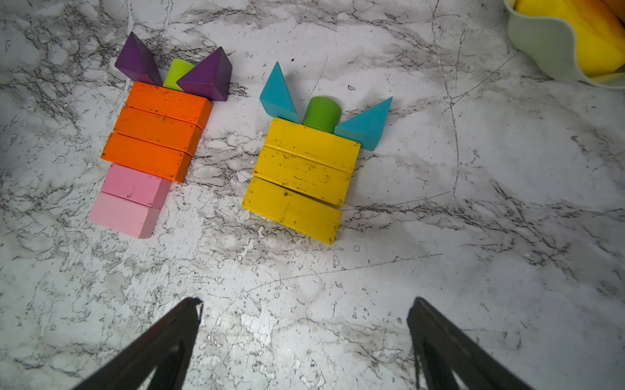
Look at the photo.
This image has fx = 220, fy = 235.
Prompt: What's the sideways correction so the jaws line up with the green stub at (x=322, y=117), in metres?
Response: About 0.015 metres to the right.

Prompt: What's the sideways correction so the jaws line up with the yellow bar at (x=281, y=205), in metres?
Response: About 0.024 metres to the left.

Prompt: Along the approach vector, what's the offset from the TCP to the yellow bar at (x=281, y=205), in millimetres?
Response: Looks like 113 millimetres.

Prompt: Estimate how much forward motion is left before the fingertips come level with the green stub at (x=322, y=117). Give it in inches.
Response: About 6.3 inches along the axis.

